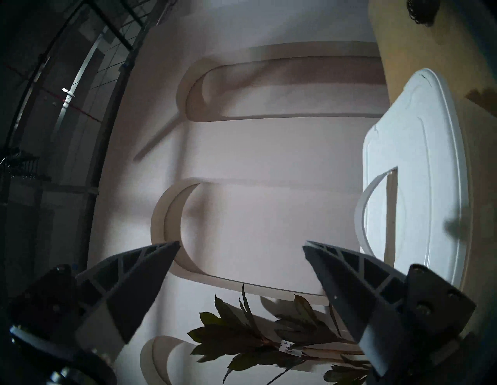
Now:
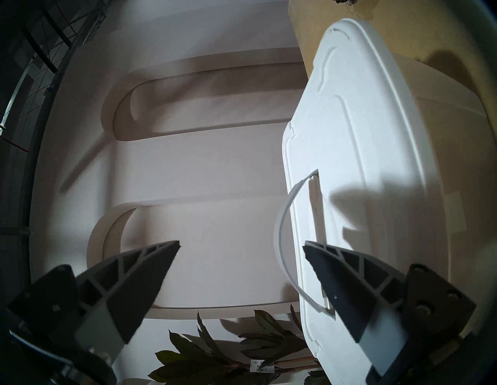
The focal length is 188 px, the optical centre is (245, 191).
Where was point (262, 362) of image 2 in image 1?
[291, 344]
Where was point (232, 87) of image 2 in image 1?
[303, 76]
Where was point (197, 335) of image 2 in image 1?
[238, 307]
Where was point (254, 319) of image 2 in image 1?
[292, 304]
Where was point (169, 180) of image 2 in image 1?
[234, 162]
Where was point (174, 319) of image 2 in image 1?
[220, 287]
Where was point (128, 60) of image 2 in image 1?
[203, 44]
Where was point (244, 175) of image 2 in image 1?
[305, 166]
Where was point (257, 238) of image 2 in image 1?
[307, 229]
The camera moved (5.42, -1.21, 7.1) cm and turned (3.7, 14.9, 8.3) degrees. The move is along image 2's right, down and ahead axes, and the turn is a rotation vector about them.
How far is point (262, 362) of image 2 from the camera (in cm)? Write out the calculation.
In image 1: (291, 344)
Lens distortion: too large to triangulate
Depth ~ 86.5 cm
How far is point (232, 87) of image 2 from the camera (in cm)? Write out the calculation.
In image 1: (303, 76)
Lens distortion: too large to triangulate
Depth ~ 170.3 cm
